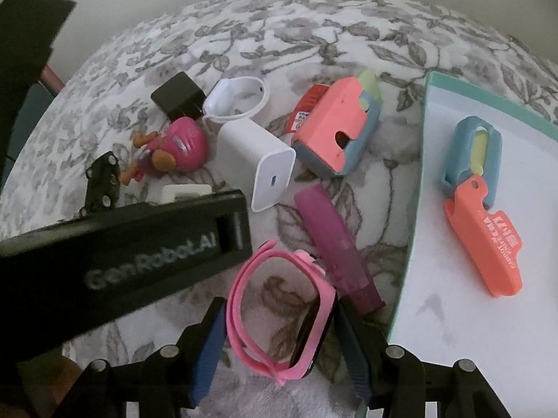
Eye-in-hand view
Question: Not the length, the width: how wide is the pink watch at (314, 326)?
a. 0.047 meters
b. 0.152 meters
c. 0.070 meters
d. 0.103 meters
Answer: a.

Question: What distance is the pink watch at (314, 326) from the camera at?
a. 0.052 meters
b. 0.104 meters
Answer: b.

